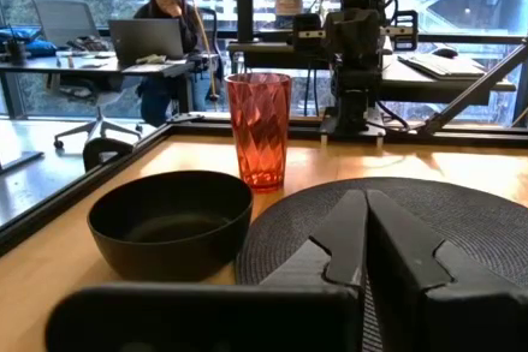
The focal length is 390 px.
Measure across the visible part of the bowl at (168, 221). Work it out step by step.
True size ≈ 15.4 cm
Edge pixels: (89, 225), (248, 225)
Apparent size = 248 - 89 = 159 px
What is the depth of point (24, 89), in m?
3.474
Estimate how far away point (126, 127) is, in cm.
308.8
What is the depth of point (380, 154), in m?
0.720
